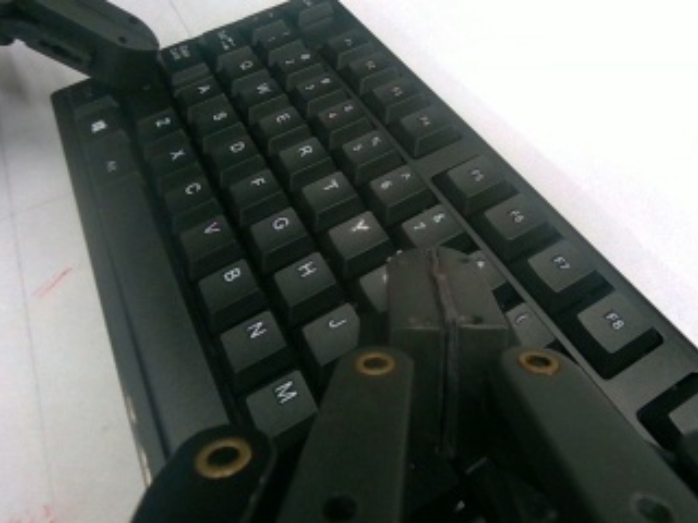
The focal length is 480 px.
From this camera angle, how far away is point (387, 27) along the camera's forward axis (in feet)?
0.747

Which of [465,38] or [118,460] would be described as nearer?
[118,460]

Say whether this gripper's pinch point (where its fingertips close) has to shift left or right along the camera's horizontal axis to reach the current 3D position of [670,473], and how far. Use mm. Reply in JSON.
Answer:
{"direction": "right", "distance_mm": 17}

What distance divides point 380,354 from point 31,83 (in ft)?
0.780

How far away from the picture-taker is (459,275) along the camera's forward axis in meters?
0.092

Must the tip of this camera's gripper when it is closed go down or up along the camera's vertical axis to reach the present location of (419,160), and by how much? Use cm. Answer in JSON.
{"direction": "up", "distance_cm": 3.9}

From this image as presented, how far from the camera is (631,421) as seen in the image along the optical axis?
0.101 meters

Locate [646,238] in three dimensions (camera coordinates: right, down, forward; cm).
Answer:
(9.8, -0.8, 14.8)

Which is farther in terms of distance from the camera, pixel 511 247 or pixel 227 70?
pixel 227 70

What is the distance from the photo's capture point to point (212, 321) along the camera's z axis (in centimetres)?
12.9

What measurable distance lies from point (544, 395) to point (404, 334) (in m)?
0.024

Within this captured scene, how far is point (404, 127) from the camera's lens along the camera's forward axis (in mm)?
156

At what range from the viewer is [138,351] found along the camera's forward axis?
13.0 cm

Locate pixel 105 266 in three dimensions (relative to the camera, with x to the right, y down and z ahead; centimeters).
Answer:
(-7.3, 0.2, 14.9)

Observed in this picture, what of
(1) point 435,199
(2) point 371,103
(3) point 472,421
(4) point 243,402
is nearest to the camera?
(3) point 472,421

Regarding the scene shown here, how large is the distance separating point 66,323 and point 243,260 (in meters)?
0.065

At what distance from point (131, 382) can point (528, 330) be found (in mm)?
102

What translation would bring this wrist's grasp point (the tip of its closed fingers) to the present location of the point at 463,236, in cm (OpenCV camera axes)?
(1.5, -1.3, 1.9)

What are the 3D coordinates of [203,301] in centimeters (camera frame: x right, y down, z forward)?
(-3.9, 1.1, 13.2)

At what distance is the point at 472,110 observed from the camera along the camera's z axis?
18.9cm

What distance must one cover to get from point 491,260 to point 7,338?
149 mm

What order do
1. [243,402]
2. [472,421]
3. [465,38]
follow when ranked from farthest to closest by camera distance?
1. [465,38]
2. [243,402]
3. [472,421]

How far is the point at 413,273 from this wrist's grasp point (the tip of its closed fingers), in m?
0.017

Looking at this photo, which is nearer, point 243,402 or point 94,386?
point 243,402

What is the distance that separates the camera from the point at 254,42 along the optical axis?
7.73 inches

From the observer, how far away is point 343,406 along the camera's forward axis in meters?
0.063

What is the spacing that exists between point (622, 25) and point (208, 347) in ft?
0.747
